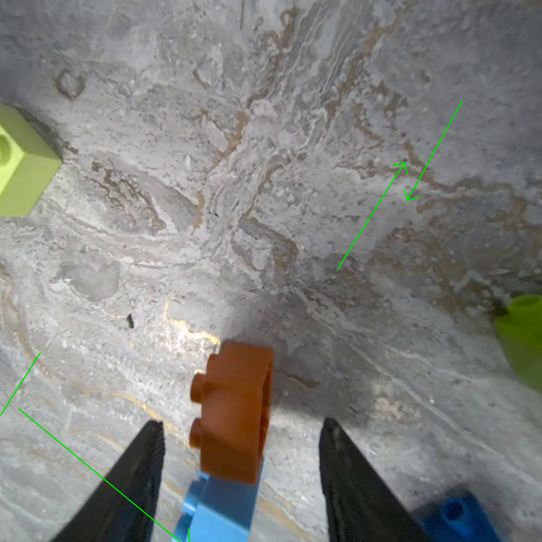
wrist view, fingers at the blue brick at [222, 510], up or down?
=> down
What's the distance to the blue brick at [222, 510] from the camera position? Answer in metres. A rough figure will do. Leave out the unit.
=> 0.10
